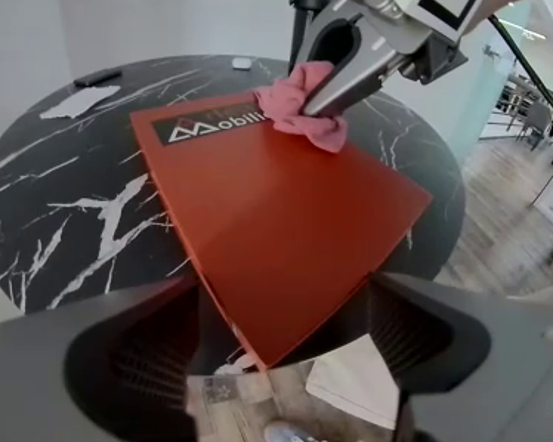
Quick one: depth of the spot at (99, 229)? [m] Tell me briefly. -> The depth of the spot at (99, 229) is 0.147 m.
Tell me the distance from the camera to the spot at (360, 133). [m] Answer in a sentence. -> The spot at (360, 133) appears at a camera distance of 0.269 m.
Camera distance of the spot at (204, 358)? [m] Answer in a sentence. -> In camera coordinates, the spot at (204, 358) has a depth of 0.109 m.
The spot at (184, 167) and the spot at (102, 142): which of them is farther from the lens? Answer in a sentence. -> Of the spot at (184, 167) and the spot at (102, 142), the more remote from the camera is the spot at (102, 142).
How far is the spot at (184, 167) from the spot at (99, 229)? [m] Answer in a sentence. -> distance from the spot at (184, 167) to the spot at (99, 229) is roughly 0.082 m
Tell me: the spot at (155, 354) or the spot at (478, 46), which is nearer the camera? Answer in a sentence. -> Of the spot at (155, 354) and the spot at (478, 46), the shallower in depth is the spot at (155, 354).
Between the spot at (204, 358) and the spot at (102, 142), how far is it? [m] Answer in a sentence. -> The straight-line distance between the spot at (102, 142) and the spot at (204, 358) is 0.252 m.
